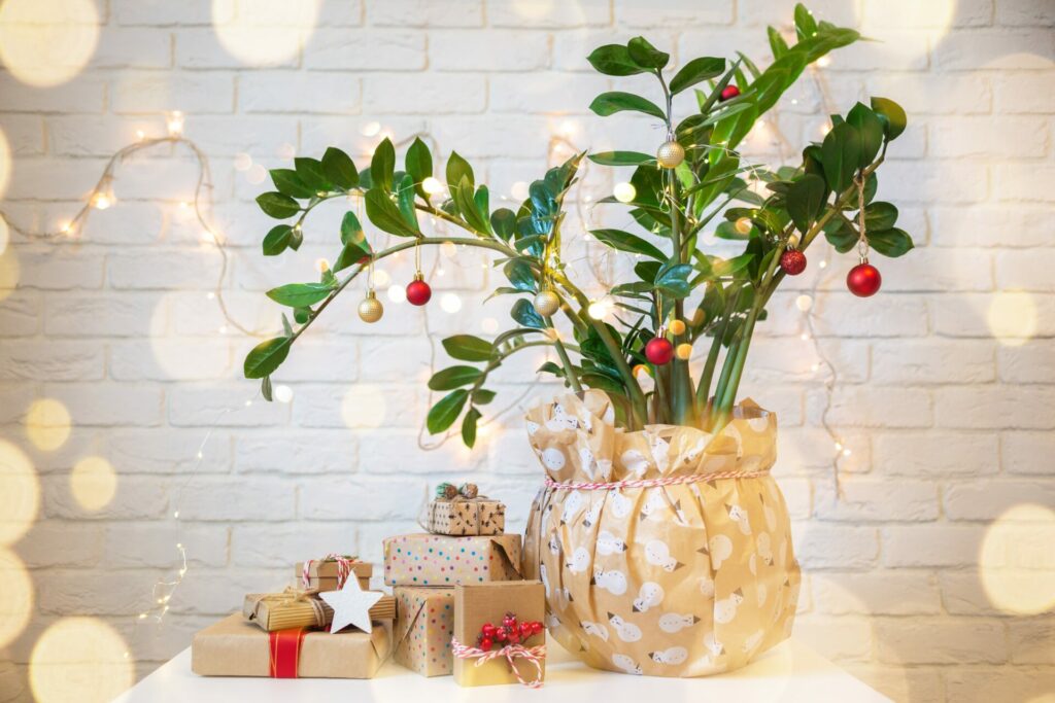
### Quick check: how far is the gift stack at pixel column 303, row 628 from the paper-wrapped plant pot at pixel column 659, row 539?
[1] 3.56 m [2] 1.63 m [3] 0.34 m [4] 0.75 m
3

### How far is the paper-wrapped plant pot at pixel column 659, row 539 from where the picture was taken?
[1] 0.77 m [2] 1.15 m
2

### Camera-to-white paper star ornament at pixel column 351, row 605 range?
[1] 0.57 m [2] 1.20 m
2

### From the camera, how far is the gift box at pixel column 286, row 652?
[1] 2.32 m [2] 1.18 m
2

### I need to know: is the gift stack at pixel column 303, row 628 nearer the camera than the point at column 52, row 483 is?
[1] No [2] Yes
2

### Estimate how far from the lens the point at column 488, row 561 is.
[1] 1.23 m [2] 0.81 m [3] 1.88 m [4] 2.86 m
1

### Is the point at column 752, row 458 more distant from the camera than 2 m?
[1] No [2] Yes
1

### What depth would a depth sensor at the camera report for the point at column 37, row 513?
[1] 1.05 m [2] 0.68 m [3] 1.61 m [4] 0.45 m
3

